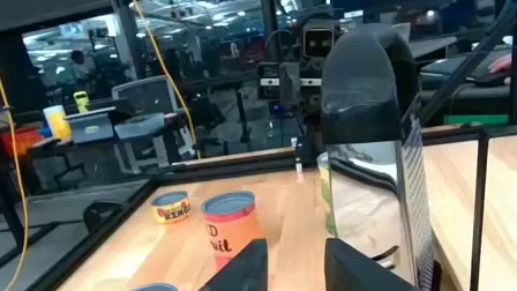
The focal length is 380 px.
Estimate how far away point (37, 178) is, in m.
3.987
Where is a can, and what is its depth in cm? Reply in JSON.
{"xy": [229, 208], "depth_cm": 44.1}
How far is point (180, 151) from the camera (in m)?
2.724
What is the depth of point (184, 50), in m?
3.491
